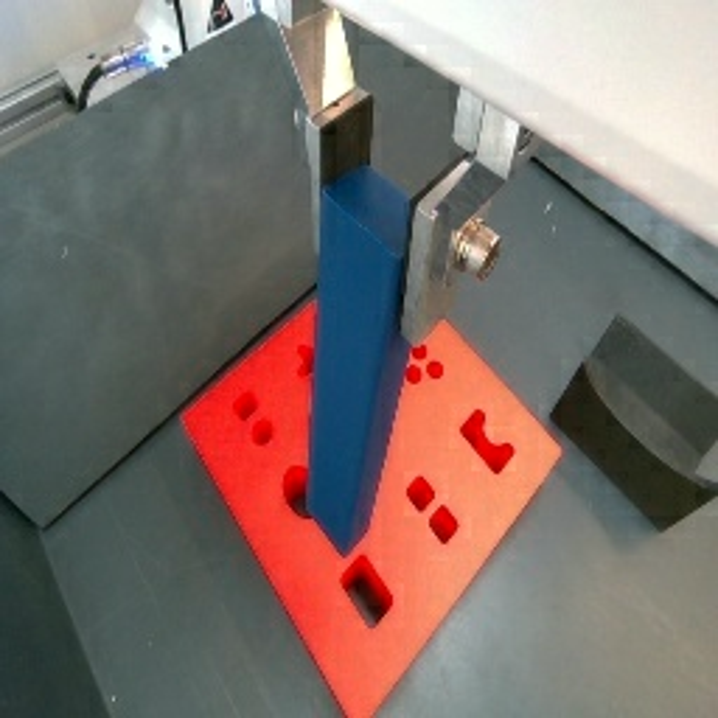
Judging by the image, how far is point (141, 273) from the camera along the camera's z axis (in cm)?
39.9

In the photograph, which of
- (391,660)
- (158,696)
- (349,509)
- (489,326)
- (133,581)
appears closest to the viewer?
(349,509)

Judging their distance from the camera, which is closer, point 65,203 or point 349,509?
point 349,509

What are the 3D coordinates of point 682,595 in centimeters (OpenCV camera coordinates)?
(27.8, 14.7, 36.4)

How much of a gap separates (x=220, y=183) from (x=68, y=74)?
1.380ft

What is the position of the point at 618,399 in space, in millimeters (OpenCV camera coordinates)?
(268, 28, 436)

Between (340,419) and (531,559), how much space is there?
0.274m

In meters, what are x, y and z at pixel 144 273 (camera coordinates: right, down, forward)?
(-0.189, -0.061, 0.400)

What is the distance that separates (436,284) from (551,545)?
32.5 centimetres

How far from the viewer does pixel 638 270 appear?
1.680 ft

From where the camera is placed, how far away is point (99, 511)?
15.40 inches

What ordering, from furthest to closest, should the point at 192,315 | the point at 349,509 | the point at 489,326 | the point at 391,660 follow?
1. the point at 489,326
2. the point at 192,315
3. the point at 391,660
4. the point at 349,509

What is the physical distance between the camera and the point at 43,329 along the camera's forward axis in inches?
14.36

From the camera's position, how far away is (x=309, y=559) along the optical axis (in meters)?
0.327

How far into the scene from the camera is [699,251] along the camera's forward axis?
493 mm

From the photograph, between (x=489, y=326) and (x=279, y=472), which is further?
(x=489, y=326)

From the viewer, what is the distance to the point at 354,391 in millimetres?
167

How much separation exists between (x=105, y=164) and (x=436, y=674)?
0.421 metres

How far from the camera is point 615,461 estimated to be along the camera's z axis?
0.389 meters

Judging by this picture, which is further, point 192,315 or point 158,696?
point 192,315

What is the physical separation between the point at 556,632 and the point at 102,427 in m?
0.410

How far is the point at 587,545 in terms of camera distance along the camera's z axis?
1.249 feet
